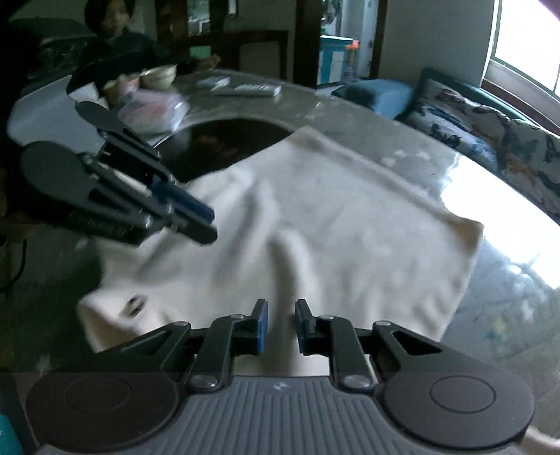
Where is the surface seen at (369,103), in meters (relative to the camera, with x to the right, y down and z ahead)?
(0.416, -0.647, 1.043)

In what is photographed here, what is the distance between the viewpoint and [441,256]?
0.227 meters

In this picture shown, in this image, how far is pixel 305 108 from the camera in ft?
1.548

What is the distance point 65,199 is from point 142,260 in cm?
12.2

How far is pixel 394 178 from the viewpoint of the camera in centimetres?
31.5

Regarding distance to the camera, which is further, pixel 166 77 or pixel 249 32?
pixel 249 32

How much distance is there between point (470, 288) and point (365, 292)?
118 mm

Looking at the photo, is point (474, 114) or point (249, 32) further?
point (249, 32)

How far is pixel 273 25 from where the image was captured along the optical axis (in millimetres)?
1741

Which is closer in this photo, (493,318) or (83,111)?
(83,111)

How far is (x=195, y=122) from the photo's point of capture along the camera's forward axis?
42.4 cm

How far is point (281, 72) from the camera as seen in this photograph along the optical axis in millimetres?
2076

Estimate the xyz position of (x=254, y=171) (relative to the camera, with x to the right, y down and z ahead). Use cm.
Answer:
(-3.1, -8.5, 30.4)

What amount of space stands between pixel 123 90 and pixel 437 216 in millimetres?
735

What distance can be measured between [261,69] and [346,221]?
2.548 metres

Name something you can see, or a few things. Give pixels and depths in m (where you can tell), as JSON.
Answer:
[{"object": "cloth", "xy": [331, 223], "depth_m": 0.250}, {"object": "person", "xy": [108, 35]}, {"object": "remote", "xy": [250, 90], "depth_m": 0.515}]

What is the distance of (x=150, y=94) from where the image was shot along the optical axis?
39.4 cm

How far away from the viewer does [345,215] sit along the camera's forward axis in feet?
0.852
